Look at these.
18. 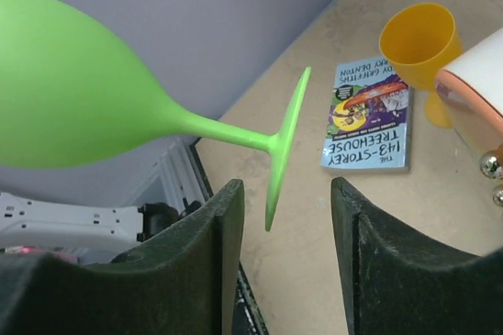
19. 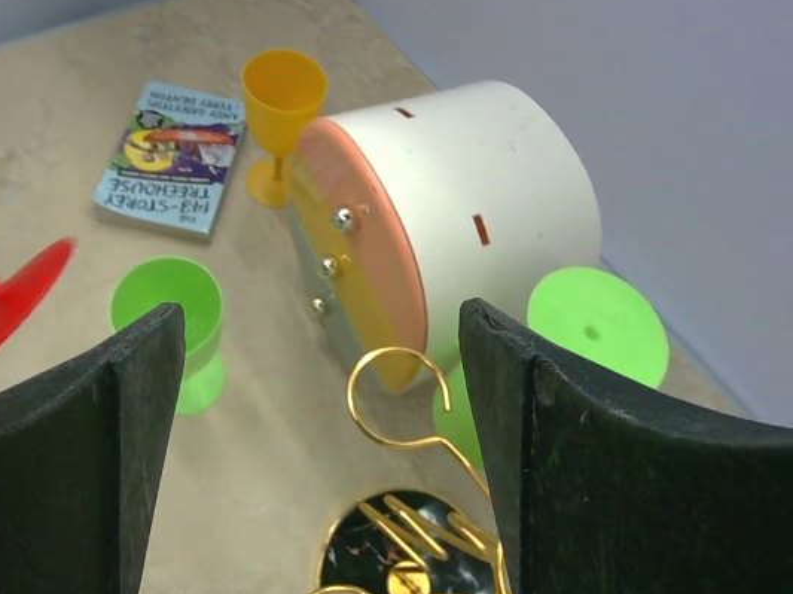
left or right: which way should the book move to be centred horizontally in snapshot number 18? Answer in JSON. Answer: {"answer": "left"}
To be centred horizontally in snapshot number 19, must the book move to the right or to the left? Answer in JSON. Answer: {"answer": "right"}
